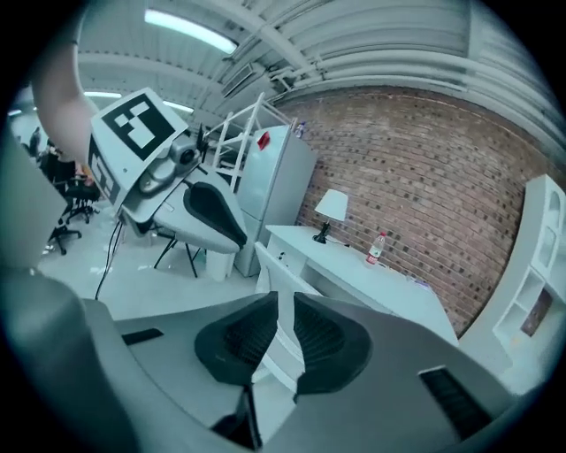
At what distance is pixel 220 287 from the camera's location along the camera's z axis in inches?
43.95

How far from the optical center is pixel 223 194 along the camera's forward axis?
6.25 inches

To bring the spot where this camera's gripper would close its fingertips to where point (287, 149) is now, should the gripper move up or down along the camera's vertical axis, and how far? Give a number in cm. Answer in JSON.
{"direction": "up", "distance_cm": 71.9}

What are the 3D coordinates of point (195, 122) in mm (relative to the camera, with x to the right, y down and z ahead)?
(-3461, -4086, 3782)

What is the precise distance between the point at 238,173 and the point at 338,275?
4.600ft

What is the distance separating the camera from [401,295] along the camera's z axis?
51.1cm

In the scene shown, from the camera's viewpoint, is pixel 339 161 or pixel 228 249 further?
pixel 339 161

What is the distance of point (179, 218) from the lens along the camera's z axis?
11.1 cm

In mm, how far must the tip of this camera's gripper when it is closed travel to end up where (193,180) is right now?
148

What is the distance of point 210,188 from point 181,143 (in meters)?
0.061

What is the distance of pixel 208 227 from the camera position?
0.131 meters

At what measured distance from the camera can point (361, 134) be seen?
1.085 meters

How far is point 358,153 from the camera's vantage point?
1.125 meters

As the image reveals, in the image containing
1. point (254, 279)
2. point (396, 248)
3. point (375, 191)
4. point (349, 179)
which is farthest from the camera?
point (254, 279)

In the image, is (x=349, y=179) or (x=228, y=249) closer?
(x=228, y=249)

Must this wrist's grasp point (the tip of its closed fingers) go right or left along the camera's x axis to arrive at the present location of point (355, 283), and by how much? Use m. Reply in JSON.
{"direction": "right", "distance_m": 0.324}

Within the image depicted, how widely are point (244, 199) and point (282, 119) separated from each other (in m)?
1.175

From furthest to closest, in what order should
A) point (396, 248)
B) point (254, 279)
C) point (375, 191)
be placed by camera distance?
1. point (254, 279)
2. point (375, 191)
3. point (396, 248)

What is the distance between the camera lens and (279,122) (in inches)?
58.54

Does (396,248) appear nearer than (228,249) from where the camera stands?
No

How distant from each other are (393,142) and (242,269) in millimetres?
1960

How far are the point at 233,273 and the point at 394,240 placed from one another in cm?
160.4

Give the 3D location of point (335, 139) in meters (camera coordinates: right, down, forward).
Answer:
(0.560, -0.988, 1.275)

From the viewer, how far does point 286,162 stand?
1.094m

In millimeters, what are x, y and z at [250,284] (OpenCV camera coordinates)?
(-360, 589, 1305)

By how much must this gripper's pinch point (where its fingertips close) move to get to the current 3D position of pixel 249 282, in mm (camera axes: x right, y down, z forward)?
(-368, 526, 1221)

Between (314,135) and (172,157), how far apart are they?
1798mm
